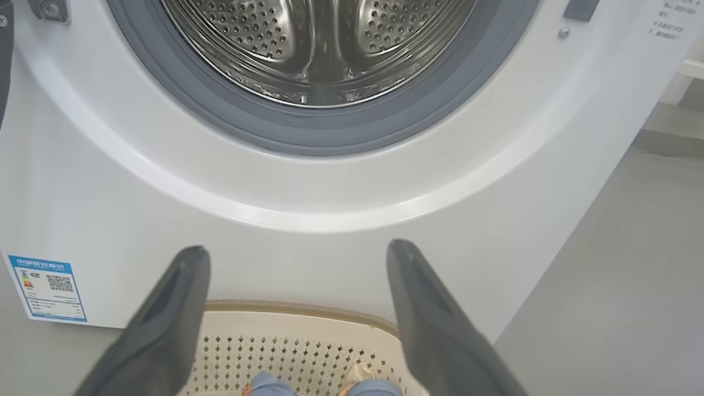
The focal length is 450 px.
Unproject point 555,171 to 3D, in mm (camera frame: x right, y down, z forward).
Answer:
(178, -23, 419)

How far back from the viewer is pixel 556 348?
2.258ft

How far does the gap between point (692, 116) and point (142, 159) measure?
153.9 centimetres

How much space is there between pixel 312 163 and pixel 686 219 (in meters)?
0.997

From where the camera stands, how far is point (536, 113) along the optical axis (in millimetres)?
393

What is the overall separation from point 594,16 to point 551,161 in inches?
4.84

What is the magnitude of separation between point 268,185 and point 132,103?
140 millimetres

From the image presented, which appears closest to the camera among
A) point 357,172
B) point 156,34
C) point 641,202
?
point 156,34

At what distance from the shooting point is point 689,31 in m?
0.346

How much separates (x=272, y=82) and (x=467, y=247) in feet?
0.830

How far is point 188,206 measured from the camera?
41.5 cm

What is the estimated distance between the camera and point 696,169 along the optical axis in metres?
1.259

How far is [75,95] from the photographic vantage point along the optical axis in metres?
0.347

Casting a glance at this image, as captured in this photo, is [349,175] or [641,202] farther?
[641,202]

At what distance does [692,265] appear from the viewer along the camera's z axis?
3.017ft

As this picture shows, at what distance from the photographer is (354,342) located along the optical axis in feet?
1.628

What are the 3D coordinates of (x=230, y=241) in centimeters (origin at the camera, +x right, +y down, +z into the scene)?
(-12.1, 4.4, 44.7)

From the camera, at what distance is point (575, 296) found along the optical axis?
783 mm

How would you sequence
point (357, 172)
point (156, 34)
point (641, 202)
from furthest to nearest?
point (641, 202) > point (357, 172) > point (156, 34)

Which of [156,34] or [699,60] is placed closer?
[156,34]

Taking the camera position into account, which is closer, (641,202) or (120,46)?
(120,46)

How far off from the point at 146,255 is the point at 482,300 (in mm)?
369

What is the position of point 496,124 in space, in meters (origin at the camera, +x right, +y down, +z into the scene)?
(0.123, -0.063, 0.400)
